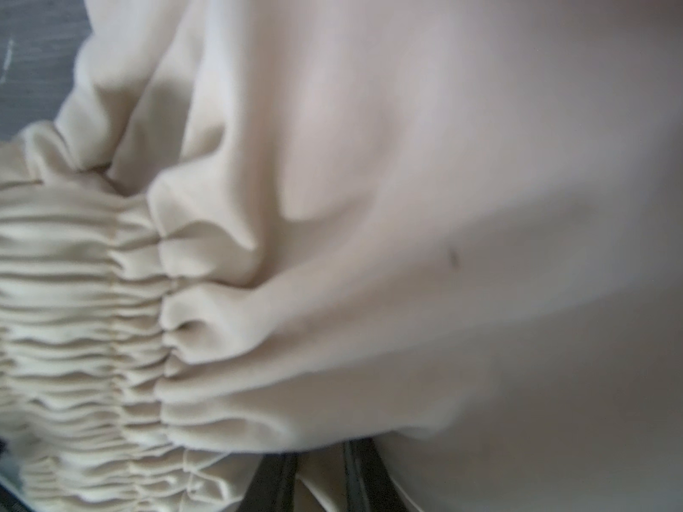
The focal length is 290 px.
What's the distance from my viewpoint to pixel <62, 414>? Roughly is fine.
7 centimetres
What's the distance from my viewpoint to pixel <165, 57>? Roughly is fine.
6 centimetres
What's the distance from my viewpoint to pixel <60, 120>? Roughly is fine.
6 centimetres
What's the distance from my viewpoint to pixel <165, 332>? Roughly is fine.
6 centimetres
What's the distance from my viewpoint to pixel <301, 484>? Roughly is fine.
8 centimetres
